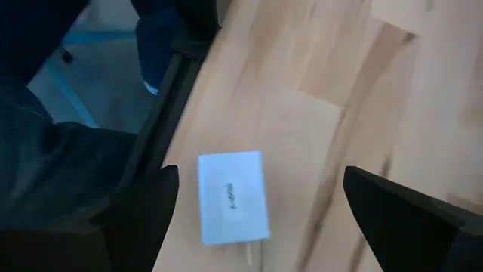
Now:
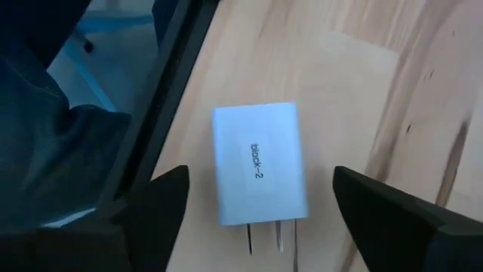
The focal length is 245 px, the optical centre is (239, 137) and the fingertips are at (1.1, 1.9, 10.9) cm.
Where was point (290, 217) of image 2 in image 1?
[255, 238]
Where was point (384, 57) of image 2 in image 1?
[329, 111]
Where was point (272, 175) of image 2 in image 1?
[243, 207]
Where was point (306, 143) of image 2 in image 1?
[270, 178]
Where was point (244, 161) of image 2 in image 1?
[221, 195]
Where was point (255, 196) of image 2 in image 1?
[229, 222]
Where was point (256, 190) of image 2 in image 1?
[229, 217]
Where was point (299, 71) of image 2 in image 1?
[266, 120]
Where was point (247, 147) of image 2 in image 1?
[223, 185]
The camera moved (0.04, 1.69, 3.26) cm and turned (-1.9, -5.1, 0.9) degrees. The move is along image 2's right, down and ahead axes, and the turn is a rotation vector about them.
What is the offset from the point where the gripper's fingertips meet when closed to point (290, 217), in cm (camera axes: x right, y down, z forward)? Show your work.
Same point in image 1: (255, 238)
Lens distortion: small
With the camera's turn undone = (255, 238) rotated by (1.9, 5.1, -0.9) degrees = (278, 229)
Disparity in x = 278 - 290 = -12 px
Pixels from centre = 278 - 239 = 39 px
Depth = (focal length * move right - pixels from centre * move ahead) / disparity = (245 * 0.04 - 39 * 3.26) / (-12) = (9.8 - 127.14) / (-12) = -117.34 / (-12) = 9.8 cm
Right of the camera = (x - centre x) * depth / focal length = (290 - 239) * 9.8 / 245 = 2.0 cm
Down from the camera = (y - centre y) * depth / focal length = (217 - 137) * 9.8 / 245 = 3.2 cm
Offset = (right, down, depth) - fingertips = (2.0, 3.2, 9.8) - (1.1, 1.9, 10.9) = (0.9, 1.3, -1.1) cm
Between the fingers? yes
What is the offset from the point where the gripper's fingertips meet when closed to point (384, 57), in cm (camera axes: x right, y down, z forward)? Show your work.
Same point in image 1: (329, 111)
Lens distortion: small
With the camera's turn undone = (329, 111) rotated by (1.9, 5.1, -0.9) degrees = (355, 100)
Disparity in y = 100 - 57 = 43 px
Pixels from centre = 100 - 137 = -37 px
Depth = (focal length * move down - pixels from centre * move ahead) / disparity = (245 * 1.69 - (-37) * 3.26) / 43 = (414.05 - (-120.62)) / 43 = 534.67 / 43 = 12.4 cm
Right of the camera = (x - centre x) * depth / focal length = (384 - 239) * 12.4 / 245 = 7.3 cm
Down from the camera = (y - centre y) * depth / focal length = (57 - 137) * 12.4 / 245 = -4.0 cm
Offset = (right, down, depth) - fingertips = (7.3, -4.0, 12.4) - (1.1, 1.9, 10.9) = (6.2, -5.9, 1.5) cm
Between the fingers? no
